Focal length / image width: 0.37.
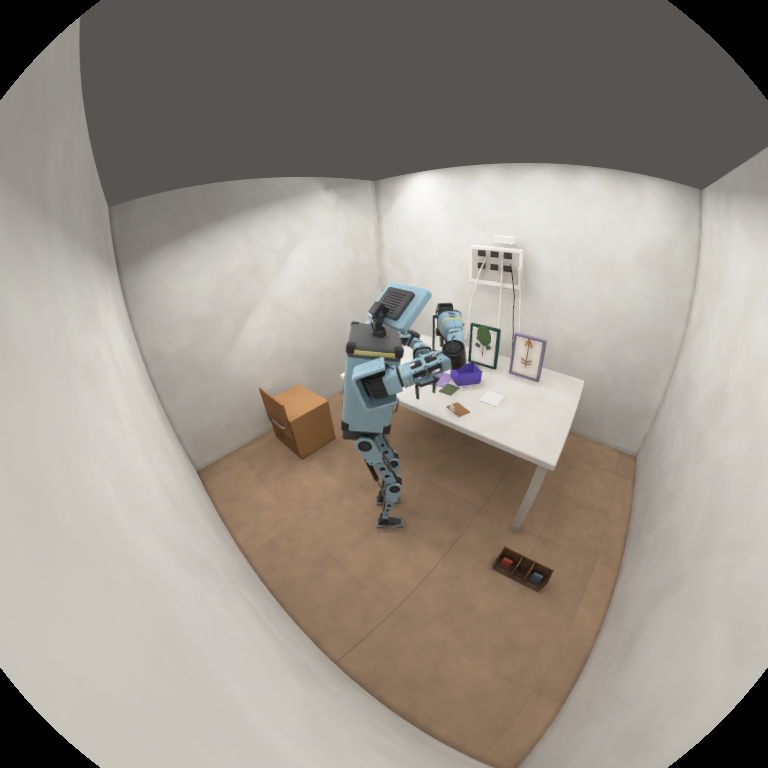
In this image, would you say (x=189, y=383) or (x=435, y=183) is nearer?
(x=189, y=383)

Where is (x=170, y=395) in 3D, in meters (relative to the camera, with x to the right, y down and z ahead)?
(-1.875, 0.101, 2.044)

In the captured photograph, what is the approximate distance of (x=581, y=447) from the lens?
2.343m

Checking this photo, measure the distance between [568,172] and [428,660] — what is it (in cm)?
354.5

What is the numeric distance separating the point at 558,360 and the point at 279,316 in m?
2.764

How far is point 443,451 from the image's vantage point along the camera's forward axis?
8.364 ft

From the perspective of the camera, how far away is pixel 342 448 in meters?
2.678

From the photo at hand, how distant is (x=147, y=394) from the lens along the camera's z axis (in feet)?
4.178

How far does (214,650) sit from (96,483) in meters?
0.275

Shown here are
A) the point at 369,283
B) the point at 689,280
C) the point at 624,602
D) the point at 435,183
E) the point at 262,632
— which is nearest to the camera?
the point at 262,632

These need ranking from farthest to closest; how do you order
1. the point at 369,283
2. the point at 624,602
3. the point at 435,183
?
the point at 369,283, the point at 435,183, the point at 624,602

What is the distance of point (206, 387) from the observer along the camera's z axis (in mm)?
2301

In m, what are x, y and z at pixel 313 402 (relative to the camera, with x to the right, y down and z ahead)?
(-0.647, 0.170, 2.582)

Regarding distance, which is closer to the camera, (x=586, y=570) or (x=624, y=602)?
(x=624, y=602)

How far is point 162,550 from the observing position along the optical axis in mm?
329

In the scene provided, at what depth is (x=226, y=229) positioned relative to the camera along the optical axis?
1.974 m

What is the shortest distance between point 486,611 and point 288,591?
1.237 m

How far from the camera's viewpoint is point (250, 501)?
83.16 inches

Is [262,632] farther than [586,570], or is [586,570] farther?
[586,570]

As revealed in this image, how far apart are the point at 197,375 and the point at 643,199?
405.2 cm

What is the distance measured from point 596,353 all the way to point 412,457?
1958 millimetres

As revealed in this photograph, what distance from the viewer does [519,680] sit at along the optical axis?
2.686 ft

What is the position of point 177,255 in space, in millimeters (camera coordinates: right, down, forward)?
(-1669, -1039, 1743)
